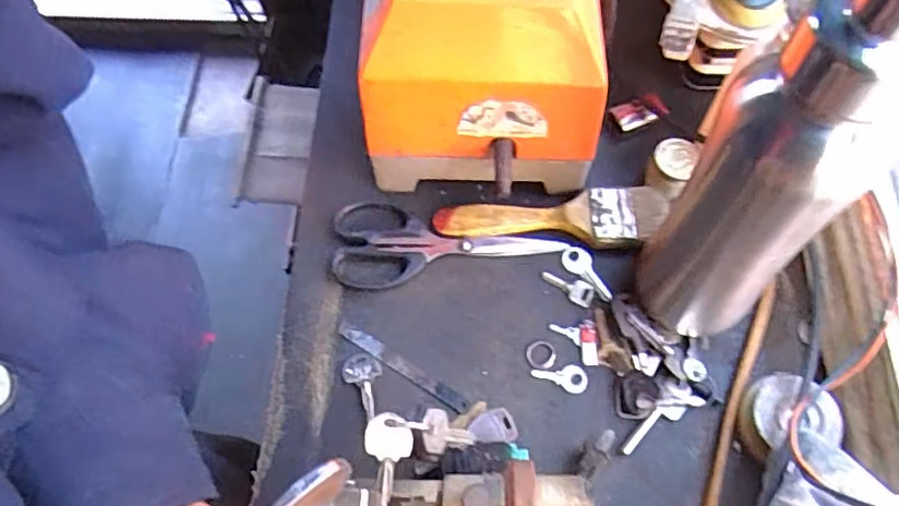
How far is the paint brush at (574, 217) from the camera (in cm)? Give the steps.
Opposite edges: (431, 220), (668, 213)
Actual size across the view: about 18.3 cm
Size in the image = sqrt((668 - 431)^2 + (220 - 213)^2) = 237 px
Focal length: about 610 px
Distance = focal length * actual size / size in the image = 610 * 18.3 / 237 = 47.1 cm
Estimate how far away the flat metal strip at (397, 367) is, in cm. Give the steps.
Opposite edges: (340, 326), (468, 409)
Actual size across the view: about 10.7 cm
Size in the image = sqrt((468 - 340)^2 + (409 - 326)^2) = 153 px
Distance = focal length * actual size / size in the image = 610 * 10.7 / 153 = 42.7 cm
